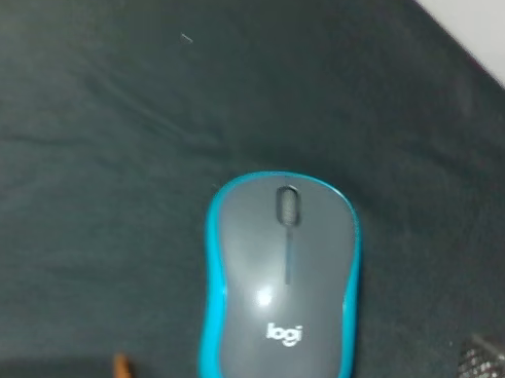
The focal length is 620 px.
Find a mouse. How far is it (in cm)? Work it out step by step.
Position in the image: (282, 229)
Endpoints: (206, 297), (356, 304)
Span in the image = √((356 − 206)² + (304 − 297)²) = 150 px
True span ≈ 5.2 cm
Distance = focal length × true span ÷ span in the image = 620 × 5.2 ÷ 150 = 21.5 cm
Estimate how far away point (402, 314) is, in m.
0.246
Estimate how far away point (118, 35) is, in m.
0.267
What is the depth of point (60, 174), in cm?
25.2
